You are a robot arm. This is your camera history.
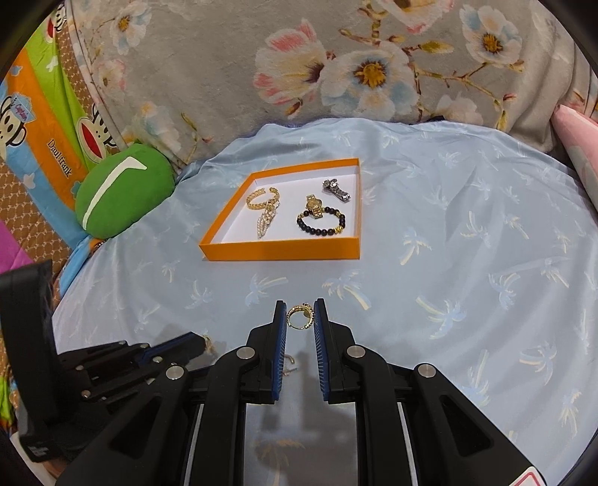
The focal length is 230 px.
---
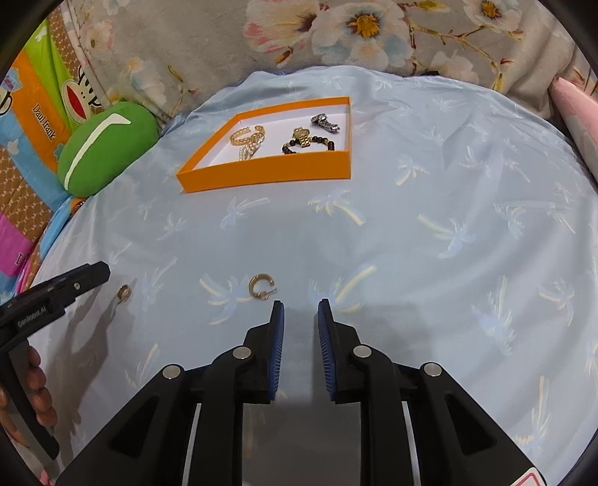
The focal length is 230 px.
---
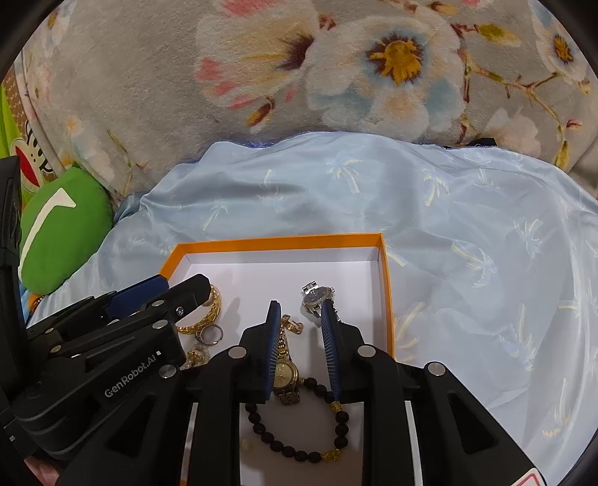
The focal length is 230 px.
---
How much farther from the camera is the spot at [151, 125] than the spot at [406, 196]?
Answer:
8.2 cm
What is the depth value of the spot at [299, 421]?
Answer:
11.5 cm
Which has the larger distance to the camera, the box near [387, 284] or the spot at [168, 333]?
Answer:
the box near [387, 284]
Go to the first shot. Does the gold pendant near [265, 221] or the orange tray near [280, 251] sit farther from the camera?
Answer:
the gold pendant
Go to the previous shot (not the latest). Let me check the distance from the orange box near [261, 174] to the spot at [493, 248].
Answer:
22.6 cm
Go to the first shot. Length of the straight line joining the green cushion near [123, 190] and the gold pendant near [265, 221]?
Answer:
50.3 cm
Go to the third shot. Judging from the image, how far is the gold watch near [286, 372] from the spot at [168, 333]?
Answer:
8.2 cm
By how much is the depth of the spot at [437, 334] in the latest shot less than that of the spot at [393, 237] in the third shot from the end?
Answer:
12.5 cm
